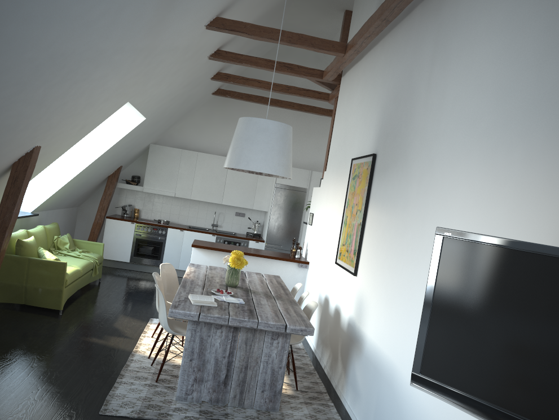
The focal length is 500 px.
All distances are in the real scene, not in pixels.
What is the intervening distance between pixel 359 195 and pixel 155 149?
5.46 metres

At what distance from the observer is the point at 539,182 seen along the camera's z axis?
225 cm

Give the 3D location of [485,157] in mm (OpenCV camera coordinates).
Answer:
(1135, -287, 2749)

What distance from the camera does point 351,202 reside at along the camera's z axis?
17.4 ft

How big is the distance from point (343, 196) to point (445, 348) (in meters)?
3.96

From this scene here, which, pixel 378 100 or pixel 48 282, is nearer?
pixel 378 100

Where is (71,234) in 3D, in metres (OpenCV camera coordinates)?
(-3.96, 0.47, 9.51)

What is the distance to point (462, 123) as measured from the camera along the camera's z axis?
10.1 ft

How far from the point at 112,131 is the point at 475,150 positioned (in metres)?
5.77

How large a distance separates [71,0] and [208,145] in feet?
22.3

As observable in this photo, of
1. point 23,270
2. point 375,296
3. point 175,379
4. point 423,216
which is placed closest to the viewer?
point 423,216

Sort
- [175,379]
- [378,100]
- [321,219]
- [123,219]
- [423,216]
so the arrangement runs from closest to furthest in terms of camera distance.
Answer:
[423,216]
[175,379]
[378,100]
[321,219]
[123,219]

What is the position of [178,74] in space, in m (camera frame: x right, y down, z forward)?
(-1.32, -1.77, 6.56)

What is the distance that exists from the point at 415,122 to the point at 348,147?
80.1 inches

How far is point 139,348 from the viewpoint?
5.11 meters

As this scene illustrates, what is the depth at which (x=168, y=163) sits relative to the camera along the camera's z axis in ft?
30.9

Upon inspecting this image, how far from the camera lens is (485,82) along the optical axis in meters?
2.89

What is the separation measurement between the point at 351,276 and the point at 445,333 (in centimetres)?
309

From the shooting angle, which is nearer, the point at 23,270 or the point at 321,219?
the point at 23,270

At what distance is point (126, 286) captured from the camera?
7.80m

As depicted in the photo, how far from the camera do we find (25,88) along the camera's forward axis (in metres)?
3.73

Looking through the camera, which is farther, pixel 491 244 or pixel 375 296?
pixel 375 296

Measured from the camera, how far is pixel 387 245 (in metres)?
4.08
